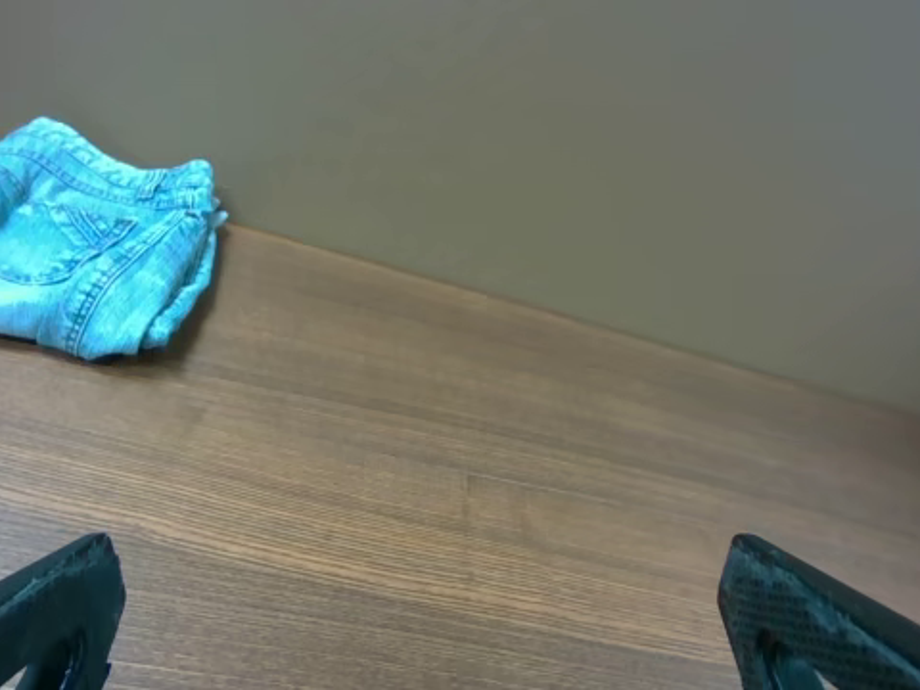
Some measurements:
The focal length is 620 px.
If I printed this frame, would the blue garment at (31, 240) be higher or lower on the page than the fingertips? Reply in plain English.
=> In the frame, the blue garment at (31, 240) appears higher than the fingertips.
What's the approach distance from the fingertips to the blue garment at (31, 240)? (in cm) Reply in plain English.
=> Projected onto the approach axis, the distance from the fingertips to the blue garment at (31, 240) comes to 34.2 cm.
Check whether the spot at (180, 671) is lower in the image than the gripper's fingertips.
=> Yes.
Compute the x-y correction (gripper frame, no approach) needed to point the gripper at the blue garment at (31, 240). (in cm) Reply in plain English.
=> The sideways and vertical offset from the gripper's axis to the blue garment at (31, 240) is 27.3 cm to the left and 4.9 cm down.
